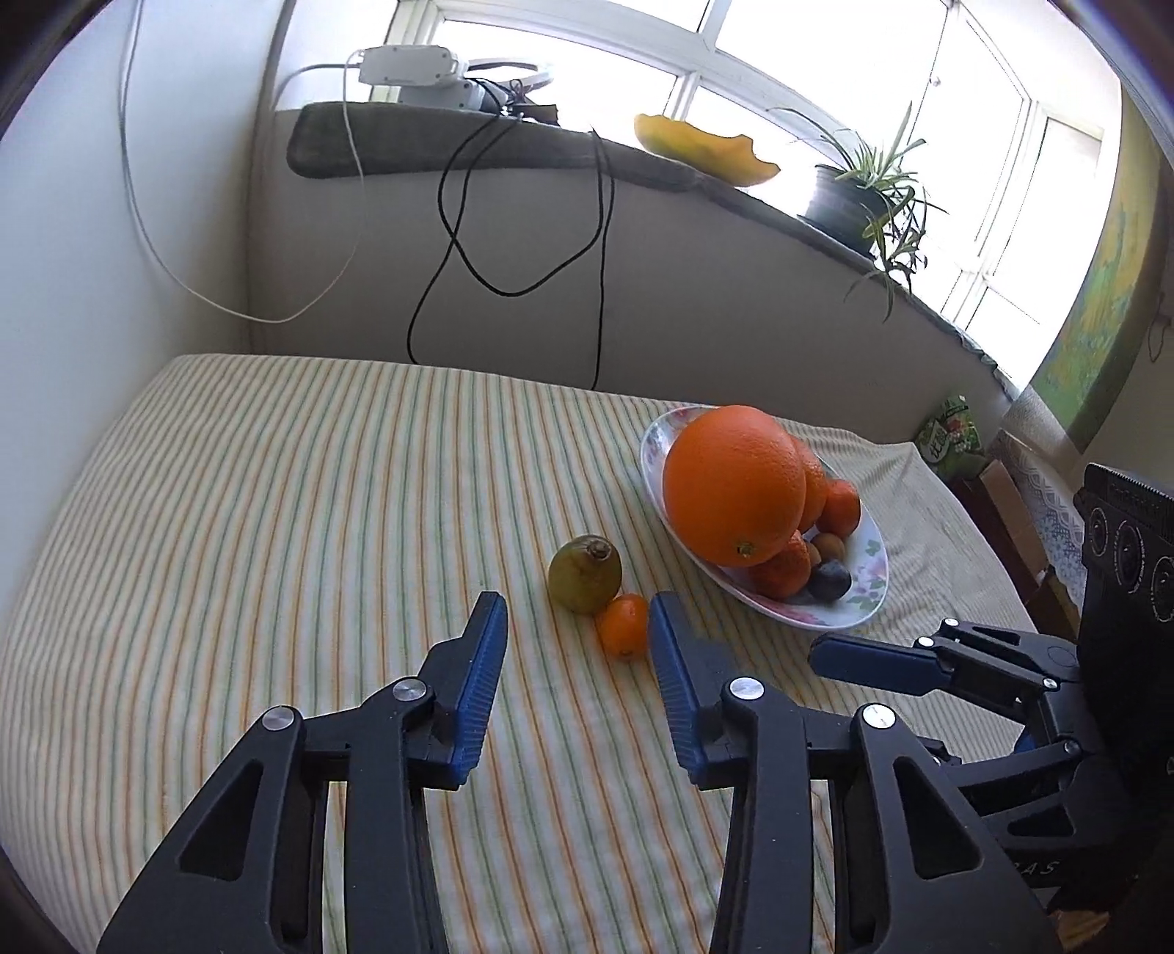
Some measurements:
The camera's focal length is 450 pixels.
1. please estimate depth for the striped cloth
roughly 7.0 in
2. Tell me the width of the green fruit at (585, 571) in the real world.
roughly 1.2 in
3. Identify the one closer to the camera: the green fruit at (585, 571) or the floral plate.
the green fruit
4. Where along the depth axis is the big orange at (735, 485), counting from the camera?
roughly 6.5 in
